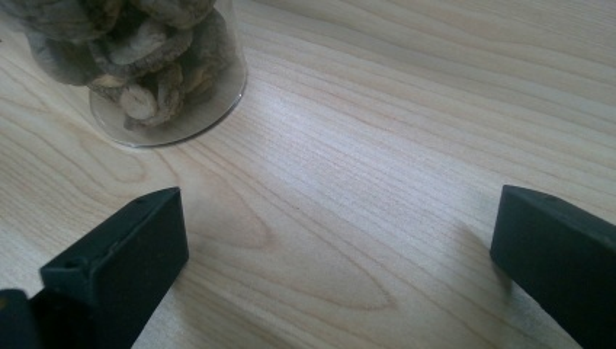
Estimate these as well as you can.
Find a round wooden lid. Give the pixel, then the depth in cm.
Not found.
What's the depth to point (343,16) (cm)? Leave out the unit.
13.4
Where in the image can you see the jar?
(137,66)
